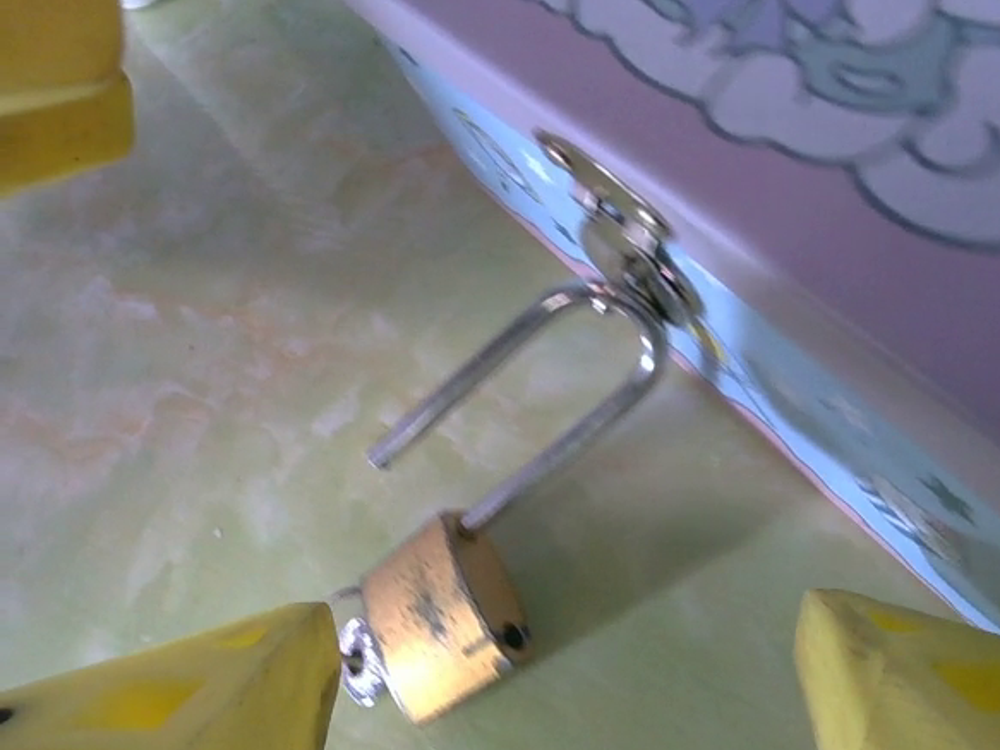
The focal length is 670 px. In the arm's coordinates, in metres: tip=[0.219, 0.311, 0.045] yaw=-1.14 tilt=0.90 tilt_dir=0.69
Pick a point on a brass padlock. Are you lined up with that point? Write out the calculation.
Brass padlock: pixel (439, 632)
Where the gripper would land if lowered vertically: (622, 638)
Offset right in the picture ≈ -0.029 m
Offset up in the picture ≈ 0.002 m
Picture right, in the arm's axes = (cos(yaw), sin(yaw)) = (cos(-1.14), sin(-1.14)) = (0.418, -0.909)
Picture up, in the arm's axes = (-sin(yaw), cos(yaw)) = (0.909, 0.418)
Move = offset right × picture right + offset up × picture up = -0.029 × (0.418, -0.909) + 0.002 × (0.909, 0.418) = (-0.010, 0.027) m
New position = tip + move = (0.219, 0.311) + (-0.010, 0.027) = (0.209, 0.338) m
Length of the move = √((-0.010)² + 0.027²) = 0.029 m
Lined up (within 0.02 m)? 0.029 ≥ 0.02, so no
